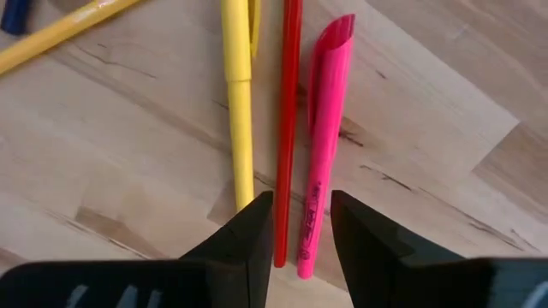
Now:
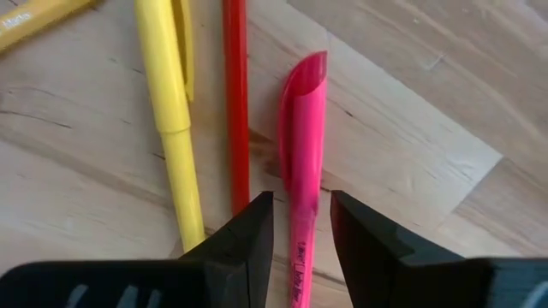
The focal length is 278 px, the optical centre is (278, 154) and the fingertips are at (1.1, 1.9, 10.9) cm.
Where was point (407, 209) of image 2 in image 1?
[428, 165]
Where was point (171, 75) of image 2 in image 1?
[240, 32]
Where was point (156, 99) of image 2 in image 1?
[227, 52]
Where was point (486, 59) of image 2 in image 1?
[507, 31]
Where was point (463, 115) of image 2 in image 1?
[484, 81]
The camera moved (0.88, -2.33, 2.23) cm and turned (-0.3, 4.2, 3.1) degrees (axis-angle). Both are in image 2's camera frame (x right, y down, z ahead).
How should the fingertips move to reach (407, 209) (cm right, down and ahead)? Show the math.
Match in image 1: (428, 165)
Lens distortion: small
Corrected for the turn = (428, 165) rotated by (0.3, -4.2, -3.1) degrees = (403, 156)
Disparity in y = 156 - 209 = -53 px
Pixels from centre = 156 - 154 = 2 px
Depth = (focal length * move down - pixels from centre * move ahead) / disparity = (278 * (-2.33) - 2 * 2.23) / (-53) = (-647.74 - 4.46) / (-53) = -652.2 / (-53) = 12.3 cm
Right of the camera = (x - centre x) * depth / focal length = (407 - 278) * 12.3 / 278 = 5.7 cm
Down from the camera = (y - centre y) * depth / focal length = (209 - 154) * 12.3 / 278 = 2.4 cm
Offset = (right, down, depth) - fingertips = (5.7, 2.4, 12.3) - (1.1, 1.9, 10.9) = (4.6, 0.5, 1.4) cm
Between the fingers? maybe
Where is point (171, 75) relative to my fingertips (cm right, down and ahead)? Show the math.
Match in image 1: (240, 32)
Lens distortion: small
Corrected for the turn = (240, 32) rotated by (0.3, -4.2, -3.1) degrees = (212, 31)
Disparity in y = 31 - 75 = -44 px
Pixels from centre = 31 - 154 = -123 px
Depth = (focal length * move down - pixels from centre * move ahead) / disparity = (278 * (-2.33) - (-123) * 2.23) / (-44) = (-647.74 - (-274.29)) / (-44) = -373.45 / (-44) = 8.5 cm
Right of the camera = (x - centre x) * depth / focal length = (171 - 278) * 8.5 / 278 = -3.3 cm
Down from the camera = (y - centre y) * depth / focal length = (75 - 154) * 8.5 / 278 = -2.4 cm
Offset = (right, down, depth) - fingertips = (-3.3, -2.4, 8.5) - (1.1, 1.9, 10.9) = (-4.4, -4.3, -2.4) cm
Between the fingers? no
